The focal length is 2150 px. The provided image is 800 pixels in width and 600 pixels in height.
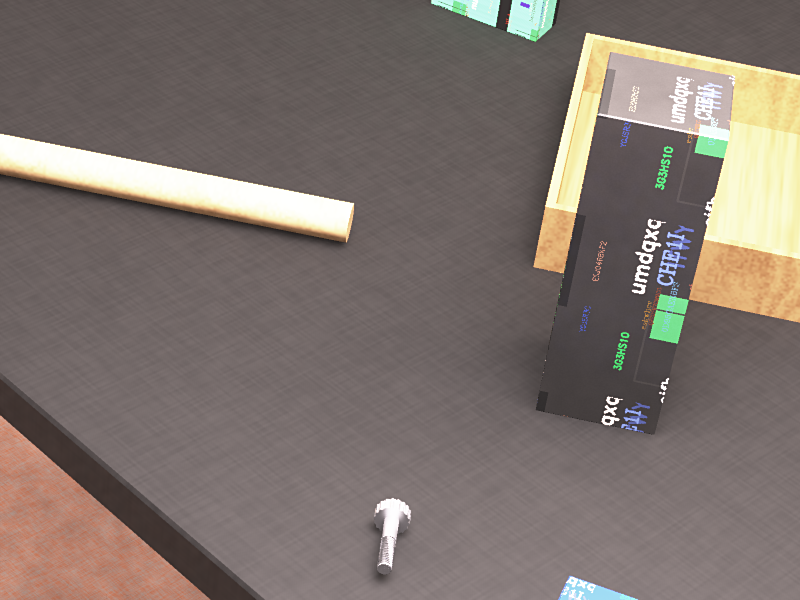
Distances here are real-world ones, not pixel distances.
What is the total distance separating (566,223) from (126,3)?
41.5 cm

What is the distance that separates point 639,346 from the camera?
3.929 ft

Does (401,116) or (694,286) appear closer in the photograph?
(694,286)

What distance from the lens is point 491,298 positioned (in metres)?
1.32

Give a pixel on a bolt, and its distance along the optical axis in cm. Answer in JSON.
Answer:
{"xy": [390, 525], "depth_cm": 112.1}

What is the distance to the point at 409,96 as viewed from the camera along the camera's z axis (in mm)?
1504

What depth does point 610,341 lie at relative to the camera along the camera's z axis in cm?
119.9

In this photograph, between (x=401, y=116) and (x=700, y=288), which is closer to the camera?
(x=700, y=288)

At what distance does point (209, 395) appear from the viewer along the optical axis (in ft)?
3.97

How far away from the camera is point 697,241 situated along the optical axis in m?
1.15

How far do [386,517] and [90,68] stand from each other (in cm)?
49.2

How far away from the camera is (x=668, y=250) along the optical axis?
1.16 m

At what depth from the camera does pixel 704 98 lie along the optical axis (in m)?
1.15

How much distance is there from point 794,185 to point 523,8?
252 mm

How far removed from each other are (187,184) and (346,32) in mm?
276

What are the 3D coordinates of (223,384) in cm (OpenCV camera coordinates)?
(-10.0, 4.8, 122.0)

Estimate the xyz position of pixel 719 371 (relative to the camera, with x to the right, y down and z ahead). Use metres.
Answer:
(0.192, 0.043, 1.289)

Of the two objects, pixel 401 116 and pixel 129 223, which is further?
pixel 401 116
